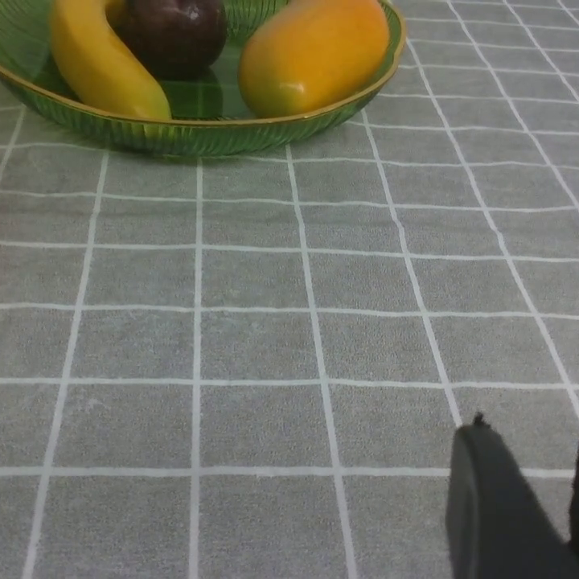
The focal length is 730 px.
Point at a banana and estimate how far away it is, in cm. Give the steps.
Position in the image: (104, 73)
Opposite edges: (64, 80), (130, 51)
Apparent size = √((130 - 64)² + (80 - 51)²) = 72 px
Physical size ≈ 4.0 cm
Depth = focal length × physical size / apparent size = 730 × 4.0 / 72 = 40.6 cm
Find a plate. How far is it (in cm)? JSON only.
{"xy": [215, 129], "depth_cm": 35.5}
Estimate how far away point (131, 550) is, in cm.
22.6
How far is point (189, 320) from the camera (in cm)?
29.8
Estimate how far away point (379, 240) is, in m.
0.345
